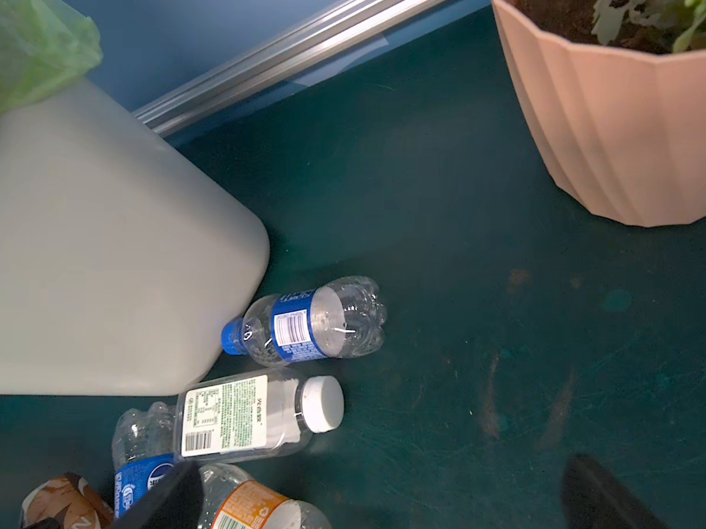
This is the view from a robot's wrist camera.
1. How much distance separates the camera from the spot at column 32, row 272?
approx. 24.9 centimeters
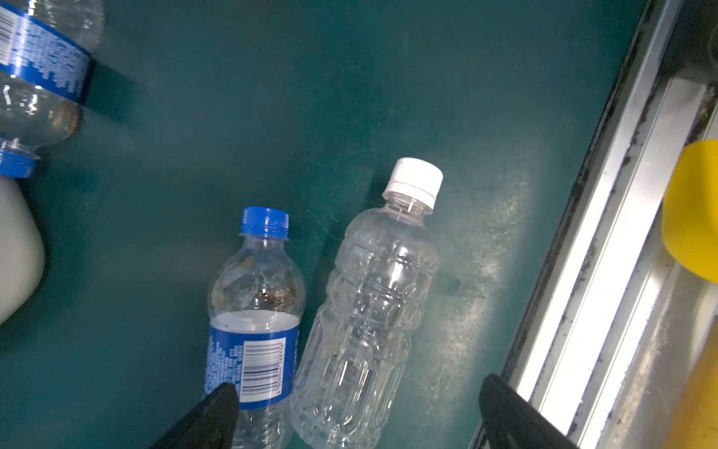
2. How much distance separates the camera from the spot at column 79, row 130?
approx. 22.9 centimeters
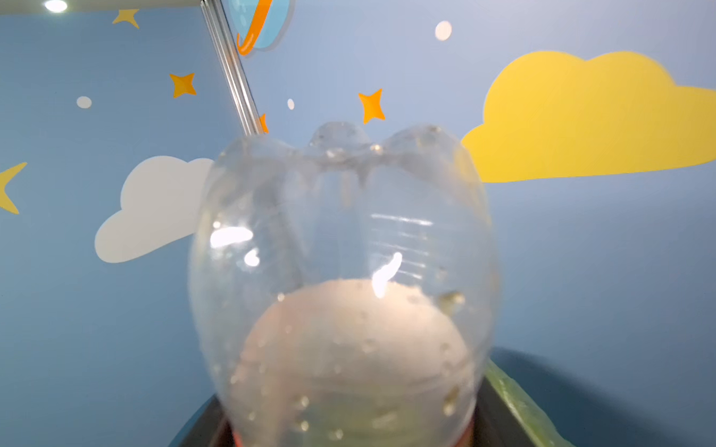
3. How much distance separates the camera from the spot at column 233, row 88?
approx. 73.3 centimeters
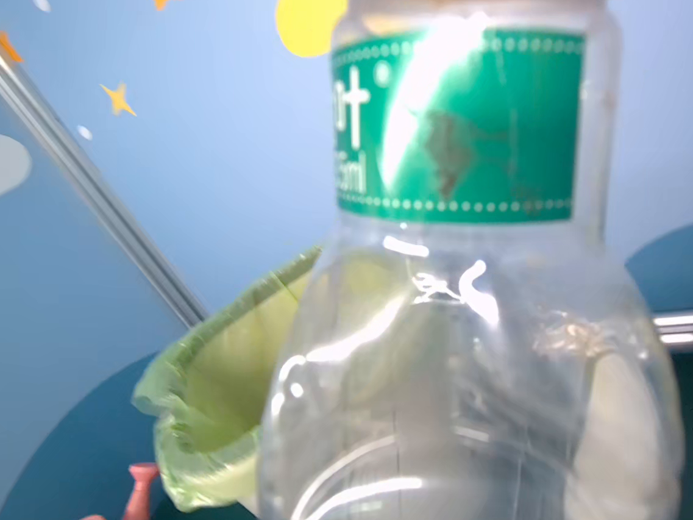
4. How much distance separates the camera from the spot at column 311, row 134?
approx. 55.9 centimeters
